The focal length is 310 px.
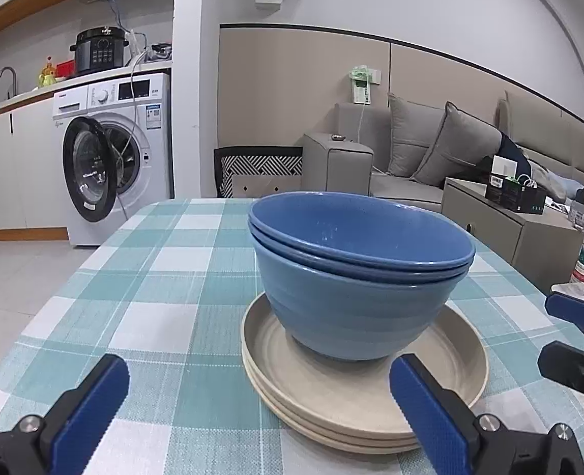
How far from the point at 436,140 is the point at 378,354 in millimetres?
1482

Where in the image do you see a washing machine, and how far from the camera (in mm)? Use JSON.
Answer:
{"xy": [114, 165], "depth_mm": 1034}

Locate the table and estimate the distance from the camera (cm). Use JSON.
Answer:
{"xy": [159, 294], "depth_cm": 32.2}

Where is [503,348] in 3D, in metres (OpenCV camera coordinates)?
(0.231, 0.111, 0.263)

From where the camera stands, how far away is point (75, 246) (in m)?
1.42

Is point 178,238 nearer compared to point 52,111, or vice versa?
point 178,238

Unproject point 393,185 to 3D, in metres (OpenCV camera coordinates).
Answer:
(0.480, -0.247, 1.399)

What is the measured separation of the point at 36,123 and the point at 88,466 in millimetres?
1809

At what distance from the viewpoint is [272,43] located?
1.62m

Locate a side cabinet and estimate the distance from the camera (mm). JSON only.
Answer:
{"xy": [511, 227], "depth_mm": 667}

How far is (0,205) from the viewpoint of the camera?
1.33 meters

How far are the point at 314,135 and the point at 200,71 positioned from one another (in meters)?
0.68

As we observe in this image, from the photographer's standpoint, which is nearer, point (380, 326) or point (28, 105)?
point (380, 326)

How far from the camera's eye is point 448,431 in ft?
0.22

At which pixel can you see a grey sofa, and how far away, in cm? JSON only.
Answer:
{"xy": [406, 191], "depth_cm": 133.4}

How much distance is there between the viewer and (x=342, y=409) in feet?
0.60

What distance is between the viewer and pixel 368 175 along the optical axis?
1173 mm

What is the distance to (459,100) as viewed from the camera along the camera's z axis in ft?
5.87

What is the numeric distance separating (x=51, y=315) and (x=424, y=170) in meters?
1.63

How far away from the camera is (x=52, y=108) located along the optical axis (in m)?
1.17

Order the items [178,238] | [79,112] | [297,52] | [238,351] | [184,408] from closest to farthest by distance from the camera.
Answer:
[184,408]
[238,351]
[178,238]
[79,112]
[297,52]
